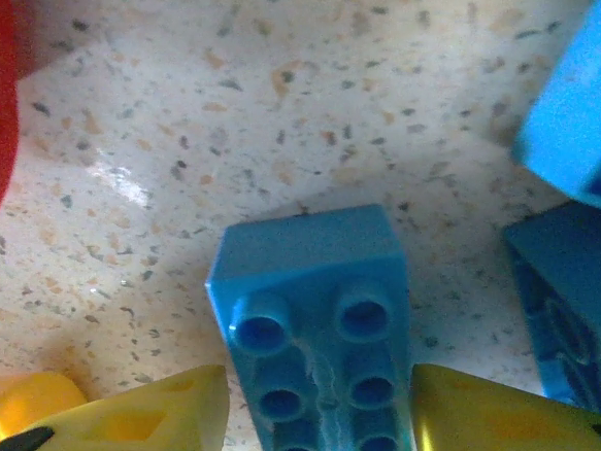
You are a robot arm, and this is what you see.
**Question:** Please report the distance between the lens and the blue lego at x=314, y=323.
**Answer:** 6.7 centimeters

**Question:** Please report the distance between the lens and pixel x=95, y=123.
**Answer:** 7.1 centimeters

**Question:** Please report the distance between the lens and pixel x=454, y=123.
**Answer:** 7.1 centimeters

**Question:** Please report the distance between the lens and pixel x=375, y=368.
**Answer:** 6.6 centimeters

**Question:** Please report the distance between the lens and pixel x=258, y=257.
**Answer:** 6.8 centimeters

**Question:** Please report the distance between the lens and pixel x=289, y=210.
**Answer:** 7.9 centimeters

